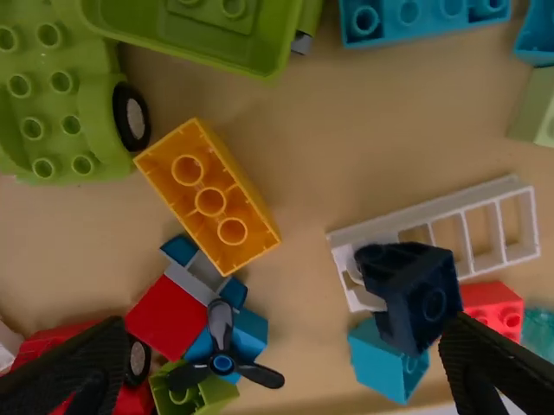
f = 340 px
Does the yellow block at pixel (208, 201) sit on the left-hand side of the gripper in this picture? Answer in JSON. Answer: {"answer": true}
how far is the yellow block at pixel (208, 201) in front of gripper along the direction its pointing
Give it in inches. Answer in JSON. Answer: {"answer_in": 2.6}
